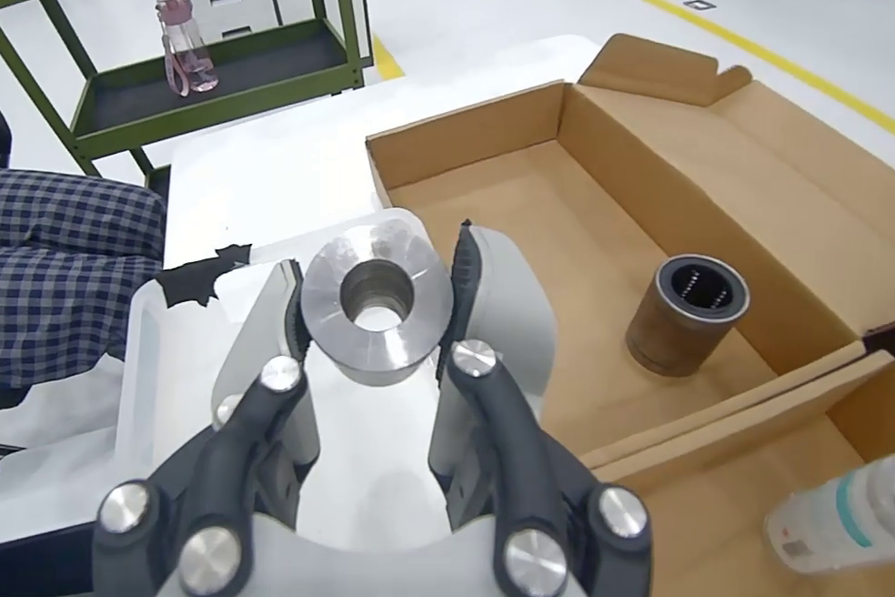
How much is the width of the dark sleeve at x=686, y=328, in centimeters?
5.3 cm.
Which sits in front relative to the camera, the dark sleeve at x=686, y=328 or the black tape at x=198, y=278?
The dark sleeve.
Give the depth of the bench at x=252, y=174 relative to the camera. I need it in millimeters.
511 mm.
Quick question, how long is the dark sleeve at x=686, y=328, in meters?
0.085 m.
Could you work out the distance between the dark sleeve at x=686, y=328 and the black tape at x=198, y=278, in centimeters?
30.9 cm.
